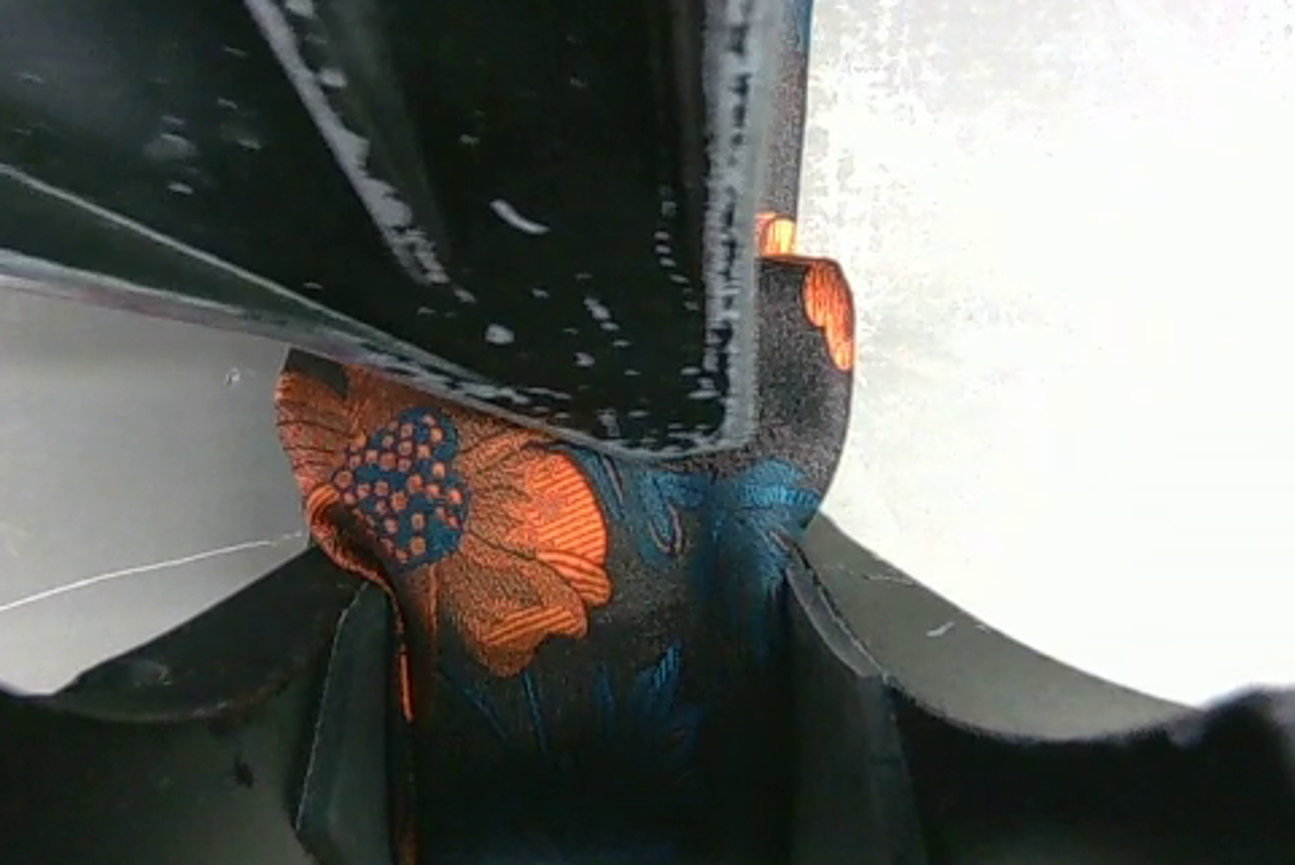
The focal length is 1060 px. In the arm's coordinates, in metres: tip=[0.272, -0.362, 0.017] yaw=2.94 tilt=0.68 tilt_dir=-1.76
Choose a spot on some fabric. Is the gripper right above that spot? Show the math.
Fabric: at (590, 691)
Going straight down, the gripper lands at: (591, 479)
Gap right in the picture ~ 0.001 m
Gap up in the picture ~ -0.001 m
Picture right, in the arm's axes = (cos(yaw), sin(yaw)) = (cos(2.94), sin(2.94)) = (-0.980, 0.200)
Picture up, in the arm's axes = (-sin(yaw), cos(yaw)) = (-0.200, -0.980)
Move = gap right * picture right + gap up * picture up = 0.001 * (-0.980, 0.200) + (-0.001) * (-0.200, -0.980) = (-0.001, 0.001) m
Target = tip + move = (0.272, -0.362) + (-0.001, 0.001) = (0.271, -0.361) m
Distance to move = sqrt((-0.001)**2 + 0.001**2) = 0.001 m
Lined up (within 0.02 m)? 0.001 < 0.02, so yes
